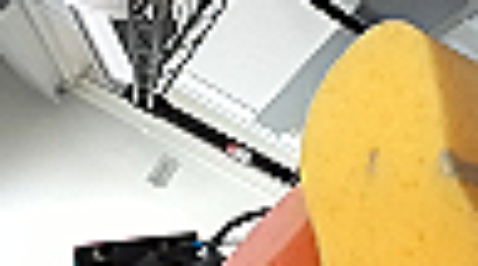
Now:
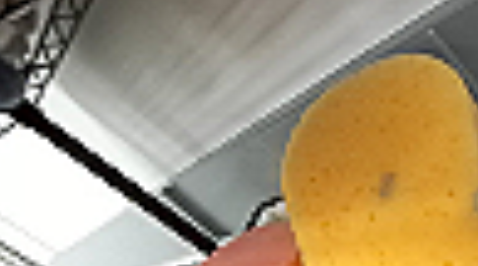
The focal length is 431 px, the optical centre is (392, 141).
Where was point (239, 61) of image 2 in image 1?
out of view
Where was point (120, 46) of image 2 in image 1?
out of view
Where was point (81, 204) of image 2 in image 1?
[283, 53]
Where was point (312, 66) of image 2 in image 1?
out of view
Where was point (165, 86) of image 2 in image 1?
out of view
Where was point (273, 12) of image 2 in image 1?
out of view
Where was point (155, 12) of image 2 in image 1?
out of view
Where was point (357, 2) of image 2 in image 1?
out of view
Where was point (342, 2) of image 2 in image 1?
out of view
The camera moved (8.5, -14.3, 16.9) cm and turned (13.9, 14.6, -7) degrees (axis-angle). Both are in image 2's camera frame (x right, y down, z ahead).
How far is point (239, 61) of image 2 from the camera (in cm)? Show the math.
Match in image 1: out of view, so can't triangulate
Depth by eye ≈ 45.3 cm
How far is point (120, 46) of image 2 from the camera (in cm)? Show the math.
Match in image 1: out of view, so can't triangulate
Depth by eye ≈ 51.1 cm
